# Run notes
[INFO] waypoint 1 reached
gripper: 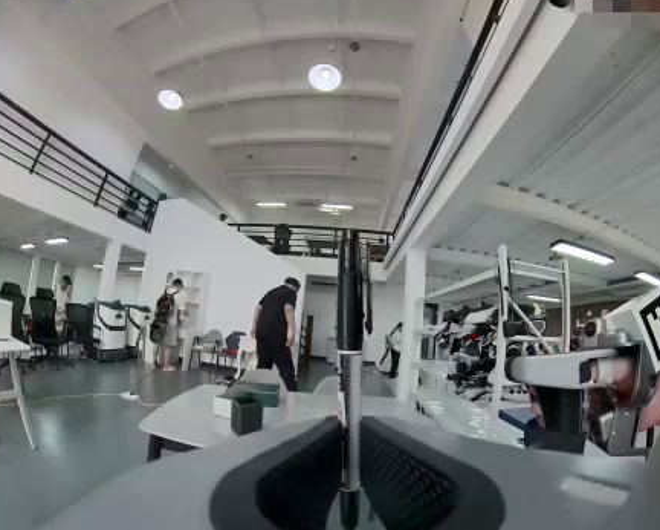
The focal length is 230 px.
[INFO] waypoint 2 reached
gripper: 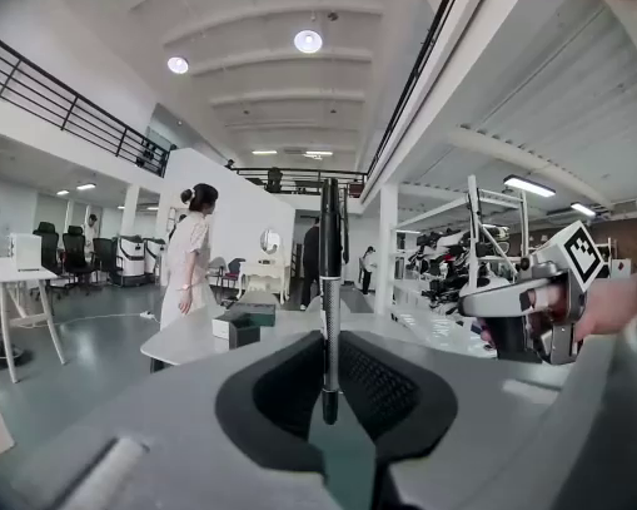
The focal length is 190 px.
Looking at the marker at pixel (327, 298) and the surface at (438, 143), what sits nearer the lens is the marker at pixel (327, 298).
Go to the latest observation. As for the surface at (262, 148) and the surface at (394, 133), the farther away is the surface at (262, 148).
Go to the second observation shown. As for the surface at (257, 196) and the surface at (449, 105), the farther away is the surface at (257, 196).
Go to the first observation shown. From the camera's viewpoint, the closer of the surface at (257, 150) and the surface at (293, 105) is the surface at (293, 105).
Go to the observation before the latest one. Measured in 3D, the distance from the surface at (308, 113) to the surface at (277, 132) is 1.19 meters.
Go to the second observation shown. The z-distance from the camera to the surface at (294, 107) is 5.71 meters.
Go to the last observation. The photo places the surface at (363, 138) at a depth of 6.11 meters.
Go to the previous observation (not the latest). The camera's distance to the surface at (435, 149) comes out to 3.06 meters.
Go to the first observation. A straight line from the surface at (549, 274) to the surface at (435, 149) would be 2.51 meters long.
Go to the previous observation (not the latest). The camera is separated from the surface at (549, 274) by 1.25 meters.
